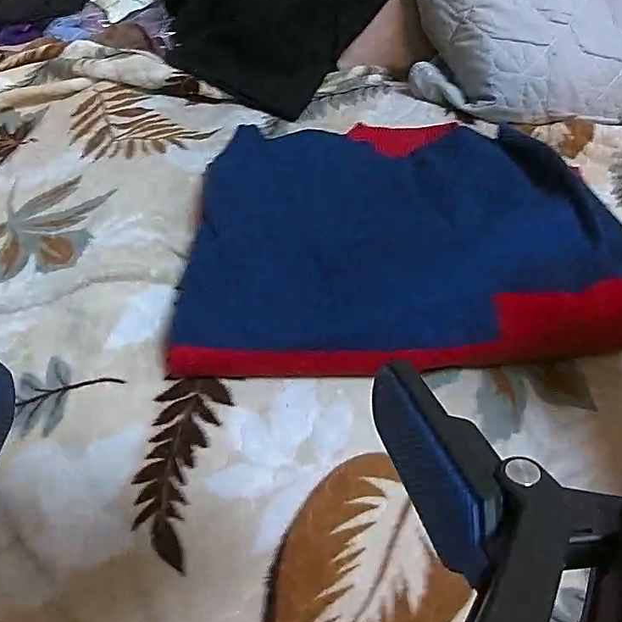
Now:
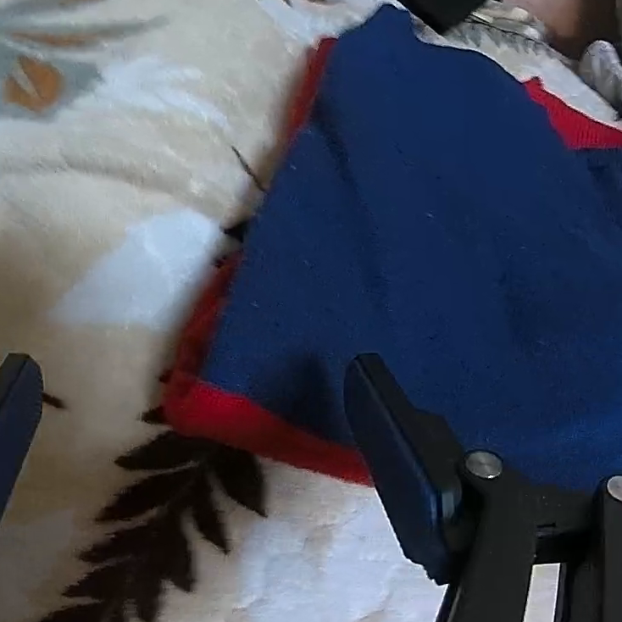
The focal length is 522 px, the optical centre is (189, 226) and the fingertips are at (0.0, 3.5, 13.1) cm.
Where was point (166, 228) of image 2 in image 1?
[146, 295]
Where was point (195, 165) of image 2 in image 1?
[150, 263]
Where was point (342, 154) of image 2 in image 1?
[218, 235]
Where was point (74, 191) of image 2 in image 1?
[97, 293]
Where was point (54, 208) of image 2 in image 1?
[90, 304]
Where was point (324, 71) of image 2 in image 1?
[208, 188]
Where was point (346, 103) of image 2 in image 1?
[217, 204]
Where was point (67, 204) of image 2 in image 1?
[96, 300]
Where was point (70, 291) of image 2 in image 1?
[110, 336]
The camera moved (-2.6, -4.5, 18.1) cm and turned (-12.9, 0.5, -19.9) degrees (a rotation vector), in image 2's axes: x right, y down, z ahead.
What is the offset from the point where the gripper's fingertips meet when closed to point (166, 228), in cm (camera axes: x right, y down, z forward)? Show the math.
Same point in image 1: (146, 295)
Lens distortion: small
Without the rotation = (146, 295) rotated by (12.9, -0.5, 19.9) degrees = (141, 160)
Disparity in y = 160 - 228 = -68 px
Pixels from centre = 160 - 226 = -66 px
Depth = (focal length * move down - pixels from centre * move ahead) / disparity = (522 * (-4.5) - (-66) * 18.1) / (-68) = (-2349 - (-1194.6)) / (-68) = -1154.4 / (-68) = 17.0 cm
Right of the camera = (x - centre x) * depth / focal length = (166 - 189) * 17.0 / 522 = -0.7 cm
Down from the camera = (y - centre y) * depth / focal length = (228 - 226) * 17.0 / 522 = 0.1 cm
Offset = (right, down, depth) - fingertips = (-0.7, 0.1, 17.0) - (0.0, 3.5, 13.1) = (-0.7, -3.4, 3.9) cm
Between the fingers? no
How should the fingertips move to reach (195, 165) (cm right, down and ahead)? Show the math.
Same point in image 1: (150, 263)
Lens distortion: small
Without the rotation = (150, 263) rotated by (12.9, -0.5, 19.9) degrees = (155, 131)
Disparity in x = 155 - 195 = -40 px
Pixels from centre = 155 - 189 = -34 px
Depth = (focal length * move right - pixels from centre * move ahead) / disparity = (522 * (-2.6) - (-34) * 18.1) / (-40) = (-1357.2 - (-615.4)) / (-40) = -741.8 / (-40) = 18.5 cm
Right of the camera = (x - centre x) * depth / focal length = (195 - 189) * 18.5 / 522 = 0.2 cm
Down from the camera = (y - centre y) * depth / focal length = (165 - 226) * 18.5 / 522 = -2.2 cm
Offset = (right, down, depth) - fingertips = (0.2, -2.2, 18.5) - (0.0, 3.5, 13.1) = (0.2, -5.7, 5.4) cm
Between the fingers? no
